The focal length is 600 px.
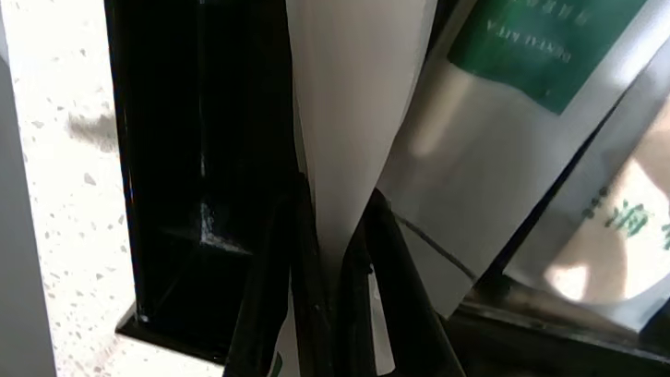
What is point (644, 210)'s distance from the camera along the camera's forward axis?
0.148 meters

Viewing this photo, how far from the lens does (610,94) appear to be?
12.9 centimetres

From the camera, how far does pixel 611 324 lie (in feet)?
0.561

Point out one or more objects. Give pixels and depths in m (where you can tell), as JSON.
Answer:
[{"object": "green label", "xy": [542, 24], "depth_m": 0.124}, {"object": "slim white plastic-wrapped packet", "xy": [365, 24]}, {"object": "drawer", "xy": [180, 117], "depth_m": 0.157}]

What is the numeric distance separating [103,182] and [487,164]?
12.8cm

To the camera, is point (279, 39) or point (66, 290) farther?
point (66, 290)

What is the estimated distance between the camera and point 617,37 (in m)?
0.123

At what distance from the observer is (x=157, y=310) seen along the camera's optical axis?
16.6 cm

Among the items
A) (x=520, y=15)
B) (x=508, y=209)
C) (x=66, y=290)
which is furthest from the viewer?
(x=66, y=290)

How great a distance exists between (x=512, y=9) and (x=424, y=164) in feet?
0.134

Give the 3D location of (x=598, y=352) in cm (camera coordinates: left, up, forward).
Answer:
(-7.4, -4.6, 17.4)

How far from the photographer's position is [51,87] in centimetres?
18.6

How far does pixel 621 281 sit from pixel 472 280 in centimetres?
3.7

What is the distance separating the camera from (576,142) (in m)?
0.136

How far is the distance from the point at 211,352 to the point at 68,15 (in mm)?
107

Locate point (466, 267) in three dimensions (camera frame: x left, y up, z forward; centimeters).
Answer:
(-3.3, -2.1, 15.8)

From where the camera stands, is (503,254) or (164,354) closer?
(503,254)

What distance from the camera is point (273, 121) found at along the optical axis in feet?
0.537
